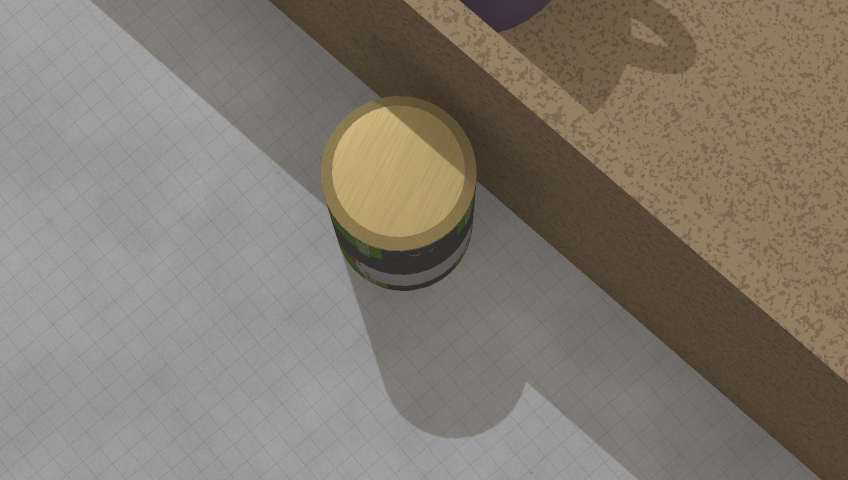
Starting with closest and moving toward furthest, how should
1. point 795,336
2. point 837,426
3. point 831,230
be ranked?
point 795,336
point 837,426
point 831,230

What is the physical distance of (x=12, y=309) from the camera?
100.7cm

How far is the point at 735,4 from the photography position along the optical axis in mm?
1018

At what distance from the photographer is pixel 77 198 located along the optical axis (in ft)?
3.32

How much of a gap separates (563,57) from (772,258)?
0.11 m

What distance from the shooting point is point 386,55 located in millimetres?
916

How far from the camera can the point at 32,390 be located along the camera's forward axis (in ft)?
3.29

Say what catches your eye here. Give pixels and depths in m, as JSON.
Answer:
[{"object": "can", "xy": [400, 191], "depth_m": 0.877}]

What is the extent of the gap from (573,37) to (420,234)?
0.564 ft

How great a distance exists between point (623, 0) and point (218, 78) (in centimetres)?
16.2

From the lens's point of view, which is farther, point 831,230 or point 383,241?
point 831,230

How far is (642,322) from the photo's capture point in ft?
3.28

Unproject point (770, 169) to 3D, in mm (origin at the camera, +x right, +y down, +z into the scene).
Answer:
(135, -27, 1009)

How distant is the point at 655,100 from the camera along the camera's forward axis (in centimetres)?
101.3

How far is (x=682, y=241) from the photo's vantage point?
788 millimetres

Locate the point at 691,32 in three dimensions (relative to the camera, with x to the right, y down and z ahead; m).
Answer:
(0.105, -0.081, 1.016)

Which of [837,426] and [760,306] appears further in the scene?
[837,426]

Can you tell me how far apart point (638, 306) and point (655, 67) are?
10.2 centimetres
